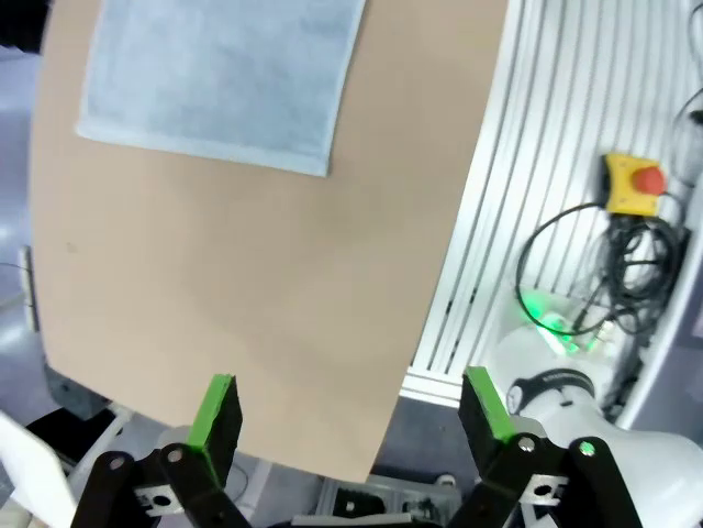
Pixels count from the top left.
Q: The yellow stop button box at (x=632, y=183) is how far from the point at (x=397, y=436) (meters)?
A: 1.447 metres
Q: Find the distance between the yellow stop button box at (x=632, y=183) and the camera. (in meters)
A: 0.424 metres
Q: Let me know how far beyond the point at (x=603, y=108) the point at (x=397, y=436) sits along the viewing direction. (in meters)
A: 1.155 metres
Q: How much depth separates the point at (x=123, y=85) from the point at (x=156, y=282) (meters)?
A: 0.085 metres
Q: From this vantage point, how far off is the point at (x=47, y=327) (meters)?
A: 0.546 metres
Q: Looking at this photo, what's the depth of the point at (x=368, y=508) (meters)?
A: 1.486 metres
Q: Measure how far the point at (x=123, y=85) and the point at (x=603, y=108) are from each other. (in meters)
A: 0.639 metres
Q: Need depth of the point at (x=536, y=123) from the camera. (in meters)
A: 0.477 metres
